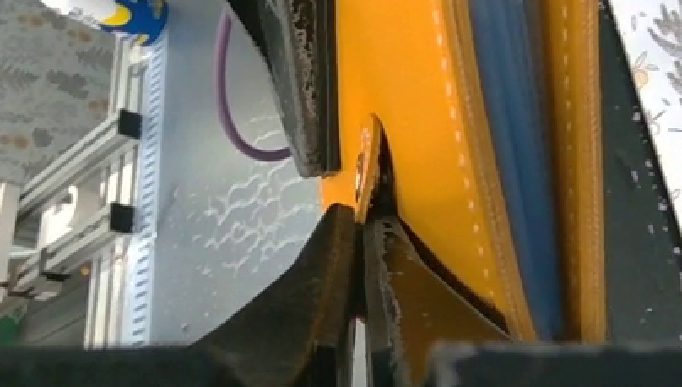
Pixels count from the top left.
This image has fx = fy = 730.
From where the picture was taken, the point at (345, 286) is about 4 inches away.
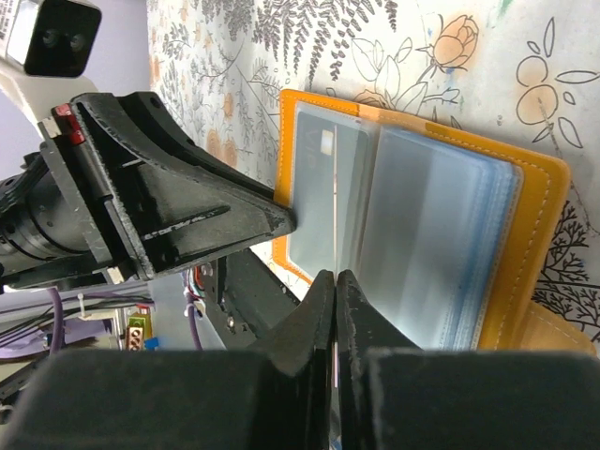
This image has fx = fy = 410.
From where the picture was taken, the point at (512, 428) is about 1 inch away.
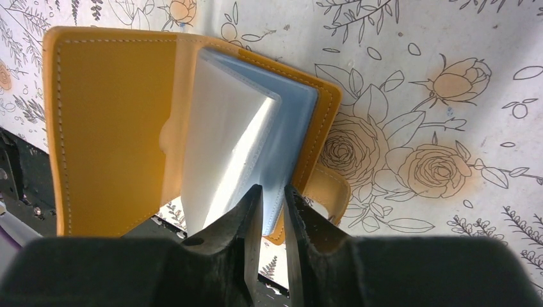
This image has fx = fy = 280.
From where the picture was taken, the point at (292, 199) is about 5 inches away.
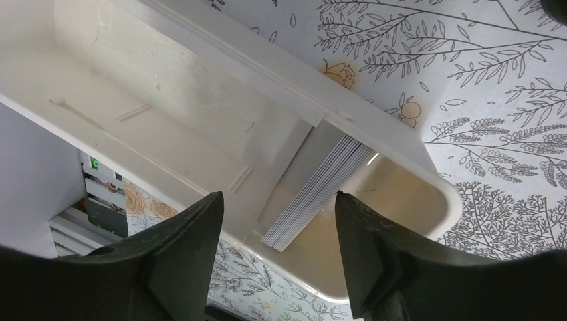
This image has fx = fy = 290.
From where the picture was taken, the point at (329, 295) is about 6 inches away.
